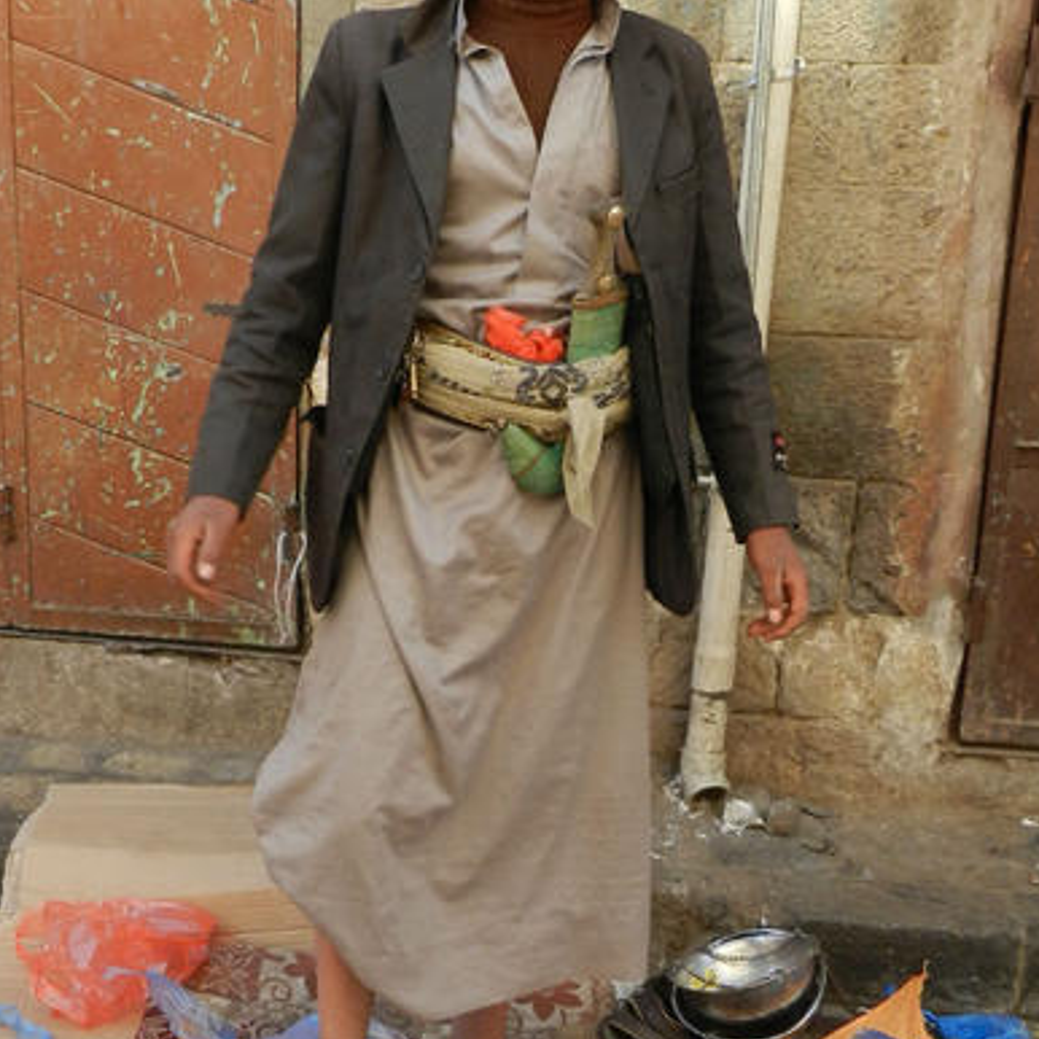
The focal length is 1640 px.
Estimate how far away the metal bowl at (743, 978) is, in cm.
314.5
